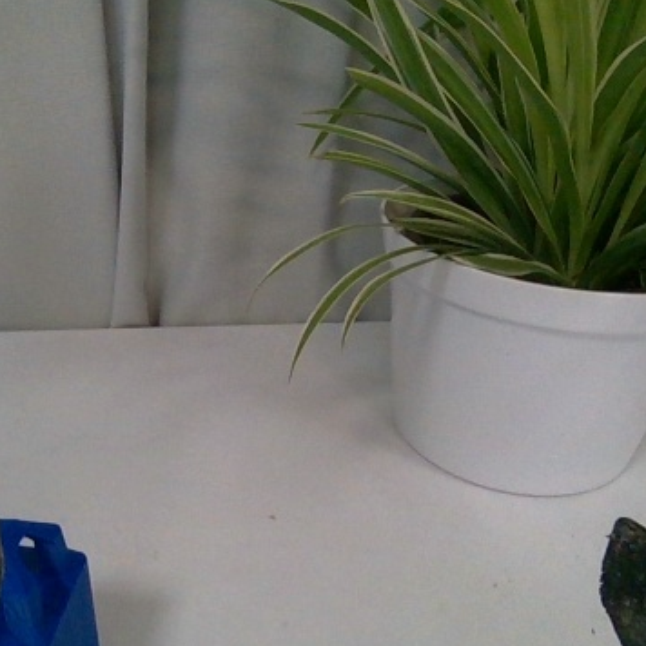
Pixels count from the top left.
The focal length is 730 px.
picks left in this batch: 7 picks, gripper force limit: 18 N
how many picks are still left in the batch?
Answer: 7 picks left
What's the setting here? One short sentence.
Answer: It's a plain white tabletop with a pale grey curtain behind it.
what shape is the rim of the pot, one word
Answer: round
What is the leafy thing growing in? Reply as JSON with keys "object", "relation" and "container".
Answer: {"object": "plant", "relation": "in", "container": "white pot"}
Tell me how much farther the gripper must advance to line up with the green plant at [574, 155]. Use centimetres. Format: JSON
Answer: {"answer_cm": 24}
Should the end effector go left or right so it's aligned with the green plant at [574, 155]? Format: JSON
Answer: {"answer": "right"}
